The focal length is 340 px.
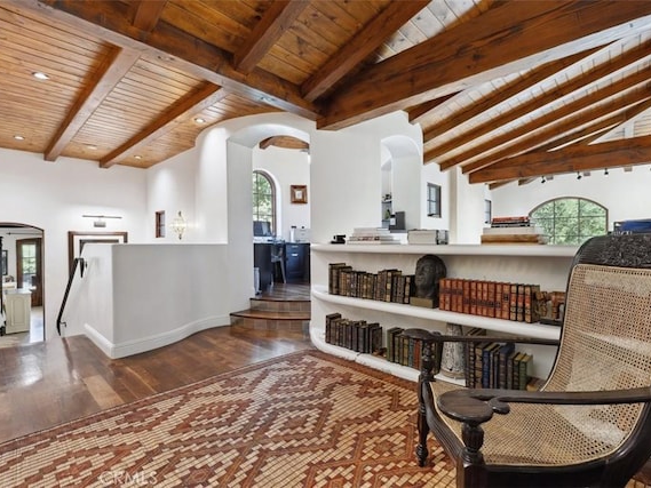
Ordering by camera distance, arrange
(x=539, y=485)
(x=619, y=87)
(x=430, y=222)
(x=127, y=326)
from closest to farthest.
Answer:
(x=539, y=485), (x=127, y=326), (x=619, y=87), (x=430, y=222)

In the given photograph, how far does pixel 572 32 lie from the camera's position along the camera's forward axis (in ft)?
6.64

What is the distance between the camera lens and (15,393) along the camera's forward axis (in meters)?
2.68

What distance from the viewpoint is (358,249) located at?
3.16 metres

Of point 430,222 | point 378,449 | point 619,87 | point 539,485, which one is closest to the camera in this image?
point 539,485

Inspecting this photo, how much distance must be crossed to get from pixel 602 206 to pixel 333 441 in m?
10.4

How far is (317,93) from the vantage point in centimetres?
331

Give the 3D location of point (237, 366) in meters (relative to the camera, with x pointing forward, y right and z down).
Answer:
(3.19, -0.82, 1.15)

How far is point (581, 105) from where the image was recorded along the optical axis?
4970 mm

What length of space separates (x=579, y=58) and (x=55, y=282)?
8.82 metres

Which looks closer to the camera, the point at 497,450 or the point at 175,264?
the point at 497,450

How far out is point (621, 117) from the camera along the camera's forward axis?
6433 millimetres

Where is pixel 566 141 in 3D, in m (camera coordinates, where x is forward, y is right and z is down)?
(7.10, 5.18, -2.20)

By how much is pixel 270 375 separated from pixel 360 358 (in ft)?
2.75

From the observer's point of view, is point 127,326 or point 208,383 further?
point 127,326

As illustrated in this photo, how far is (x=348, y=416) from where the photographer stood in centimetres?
223

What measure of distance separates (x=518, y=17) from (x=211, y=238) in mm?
4385

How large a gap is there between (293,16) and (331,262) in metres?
2.39

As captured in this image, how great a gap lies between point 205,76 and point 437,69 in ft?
6.14

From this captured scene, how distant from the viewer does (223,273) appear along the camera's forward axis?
15.8 ft

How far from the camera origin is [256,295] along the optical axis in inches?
207

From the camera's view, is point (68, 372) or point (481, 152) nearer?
point (68, 372)

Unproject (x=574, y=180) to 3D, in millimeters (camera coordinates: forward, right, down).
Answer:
(9242, 6973, -1788)
